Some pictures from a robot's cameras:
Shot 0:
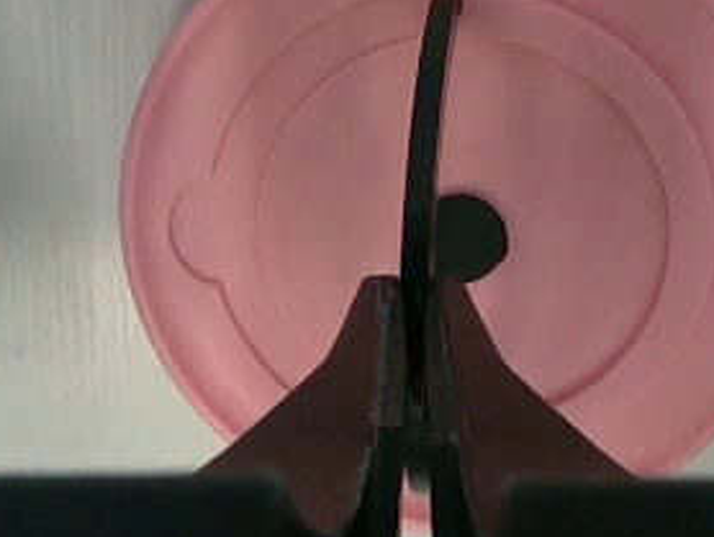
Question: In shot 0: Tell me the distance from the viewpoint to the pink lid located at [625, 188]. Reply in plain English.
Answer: Measured from the camera, the pink lid located at [625, 188] is 0.178 metres away.

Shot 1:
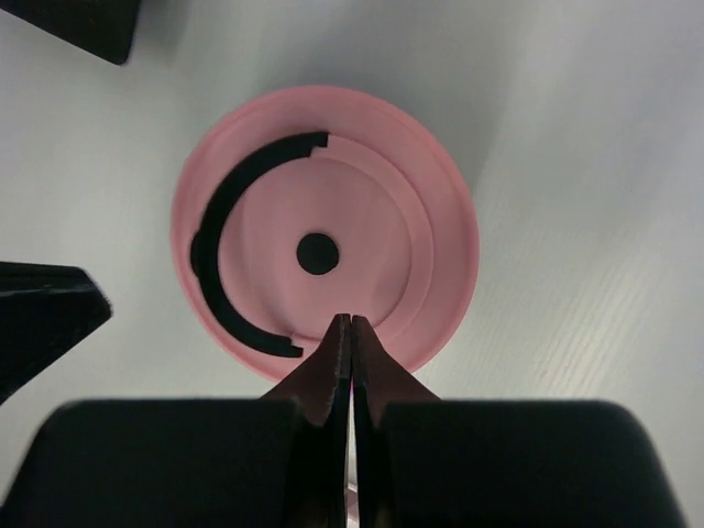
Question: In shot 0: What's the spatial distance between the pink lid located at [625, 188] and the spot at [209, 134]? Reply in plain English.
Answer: In the real scene, the pink lid located at [625, 188] and the spot at [209, 134] are separated by 0.075 metres, point to point.

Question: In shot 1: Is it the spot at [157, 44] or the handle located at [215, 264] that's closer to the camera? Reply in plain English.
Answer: Weighing the spot at [157, 44] against the handle located at [215, 264] for camera distance, the nearer is the handle located at [215, 264].

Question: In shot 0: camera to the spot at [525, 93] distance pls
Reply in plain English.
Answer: The spot at [525, 93] has a depth from the camera of 0.174 metres.

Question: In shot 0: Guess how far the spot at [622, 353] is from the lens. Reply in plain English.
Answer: The spot at [622, 353] lies at roughly 0.189 metres from the camera.

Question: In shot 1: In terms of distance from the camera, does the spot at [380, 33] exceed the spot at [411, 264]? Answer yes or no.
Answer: yes

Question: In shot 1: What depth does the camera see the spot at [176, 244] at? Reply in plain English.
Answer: Measured from the camera, the spot at [176, 244] is 0.172 metres away.

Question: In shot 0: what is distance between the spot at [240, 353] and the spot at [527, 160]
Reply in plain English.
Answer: The distance of the spot at [240, 353] from the spot at [527, 160] is about 0.066 metres.

